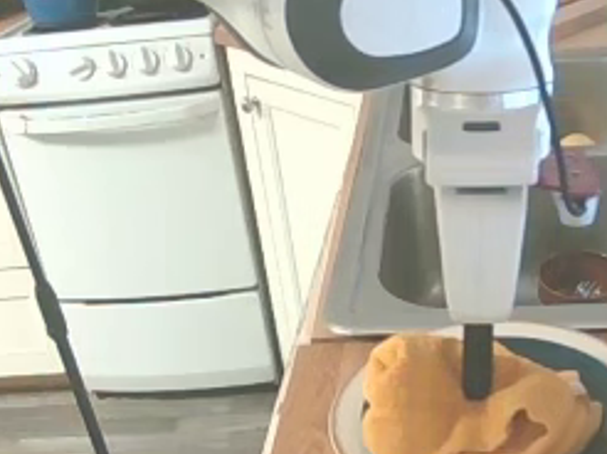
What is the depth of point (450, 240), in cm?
54.8
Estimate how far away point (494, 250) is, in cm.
54.6
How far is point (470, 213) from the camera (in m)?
0.545
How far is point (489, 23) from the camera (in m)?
0.546
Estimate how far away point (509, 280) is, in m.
0.550
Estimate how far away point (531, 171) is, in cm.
53.6
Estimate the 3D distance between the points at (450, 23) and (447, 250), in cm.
12.3
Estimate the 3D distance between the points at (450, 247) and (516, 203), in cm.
4.5
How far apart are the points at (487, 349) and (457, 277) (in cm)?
12.1
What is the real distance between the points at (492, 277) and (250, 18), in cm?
21.4
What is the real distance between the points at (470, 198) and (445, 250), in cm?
3.3
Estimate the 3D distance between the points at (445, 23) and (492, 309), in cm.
16.0
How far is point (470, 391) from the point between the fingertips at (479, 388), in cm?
1.0
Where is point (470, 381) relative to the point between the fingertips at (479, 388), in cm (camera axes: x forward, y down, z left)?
-1.2, -0.6, 0.8
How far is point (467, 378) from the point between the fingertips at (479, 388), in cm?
1.8
